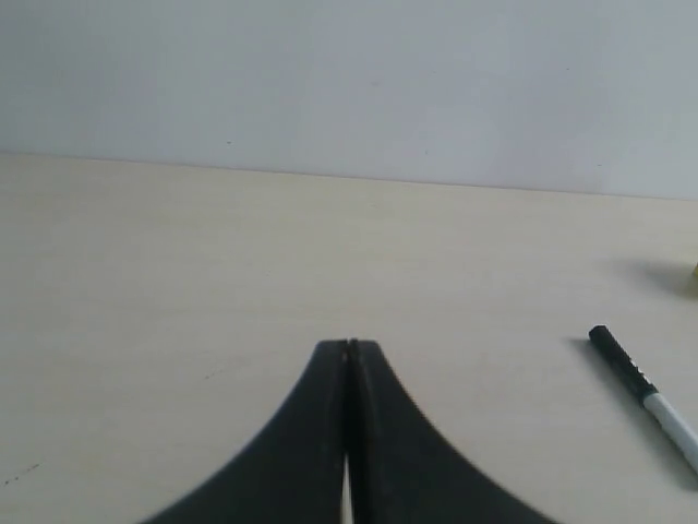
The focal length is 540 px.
distance from camera to the spot at column 106, row 481 in cm?

Estimated at 29.7cm.

Find the marker and give the pixel.

column 646, row 399

